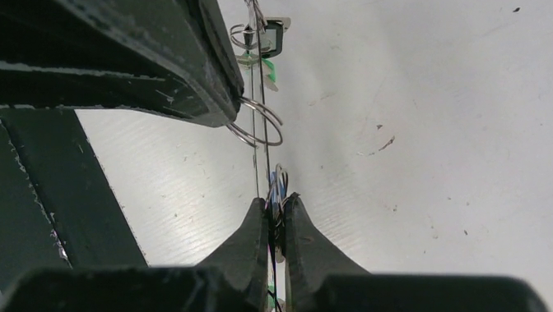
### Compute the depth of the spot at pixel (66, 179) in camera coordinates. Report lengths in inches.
12.2 in.

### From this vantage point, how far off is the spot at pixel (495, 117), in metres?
0.297 m.

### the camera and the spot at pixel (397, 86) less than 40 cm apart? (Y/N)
Y.

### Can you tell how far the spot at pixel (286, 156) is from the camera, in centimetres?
30.3 cm.

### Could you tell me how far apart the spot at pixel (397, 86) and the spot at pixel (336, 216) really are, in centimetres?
12.2 cm.

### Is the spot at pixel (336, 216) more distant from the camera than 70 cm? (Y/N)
N.

